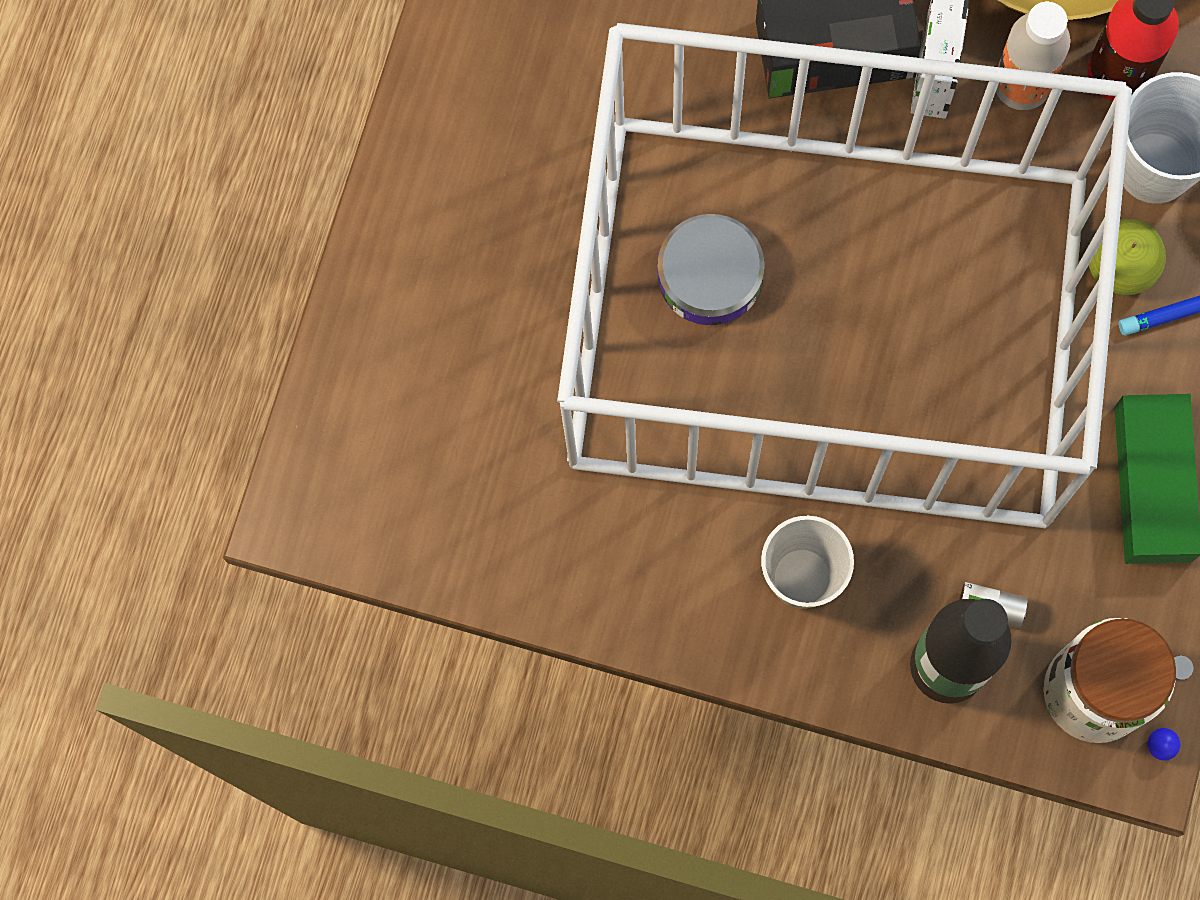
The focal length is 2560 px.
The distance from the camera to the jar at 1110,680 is 1.86 m.
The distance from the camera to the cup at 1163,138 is 2.08 m.
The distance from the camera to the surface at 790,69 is 2.04 m.
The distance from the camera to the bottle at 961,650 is 1.82 m.
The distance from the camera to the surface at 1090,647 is 1.87 m.
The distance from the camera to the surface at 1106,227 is 1.85 m.
